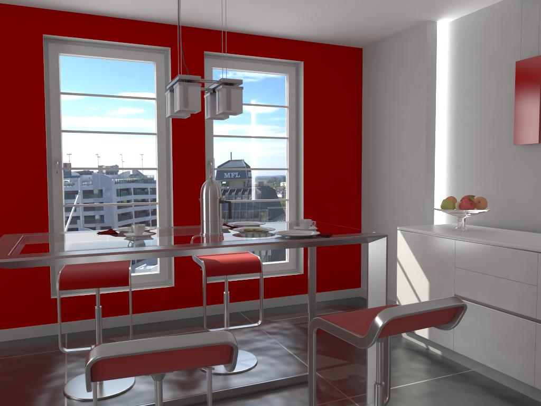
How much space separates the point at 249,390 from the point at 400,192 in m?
2.40

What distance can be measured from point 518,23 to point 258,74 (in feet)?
7.32

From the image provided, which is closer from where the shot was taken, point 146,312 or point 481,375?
point 481,375

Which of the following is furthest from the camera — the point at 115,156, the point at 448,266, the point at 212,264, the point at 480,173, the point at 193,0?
the point at 115,156

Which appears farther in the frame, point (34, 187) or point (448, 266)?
point (34, 187)

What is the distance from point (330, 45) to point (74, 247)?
3.61 metres

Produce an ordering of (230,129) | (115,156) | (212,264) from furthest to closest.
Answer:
(230,129) → (115,156) → (212,264)

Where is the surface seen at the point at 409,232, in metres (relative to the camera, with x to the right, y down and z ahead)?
(1.05, 0.22, 3.56)

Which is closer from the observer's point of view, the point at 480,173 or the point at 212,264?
the point at 212,264

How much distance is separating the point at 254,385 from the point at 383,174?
2.56 m

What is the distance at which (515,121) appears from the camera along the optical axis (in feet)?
11.2

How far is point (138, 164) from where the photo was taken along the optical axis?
4.14 meters

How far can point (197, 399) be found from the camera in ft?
8.67

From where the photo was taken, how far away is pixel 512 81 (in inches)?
137

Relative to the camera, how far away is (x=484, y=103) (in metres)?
3.72

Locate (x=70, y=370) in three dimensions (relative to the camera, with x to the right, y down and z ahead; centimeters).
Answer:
(-133, 111, 311)

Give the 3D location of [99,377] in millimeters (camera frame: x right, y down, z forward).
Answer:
(-454, 462, 1240)

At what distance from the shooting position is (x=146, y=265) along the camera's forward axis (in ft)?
13.8

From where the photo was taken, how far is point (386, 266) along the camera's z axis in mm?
2255

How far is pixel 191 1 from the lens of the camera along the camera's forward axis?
11.6 feet

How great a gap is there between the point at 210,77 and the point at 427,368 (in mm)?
3031

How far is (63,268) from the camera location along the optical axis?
2.76m

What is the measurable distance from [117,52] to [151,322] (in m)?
2.35
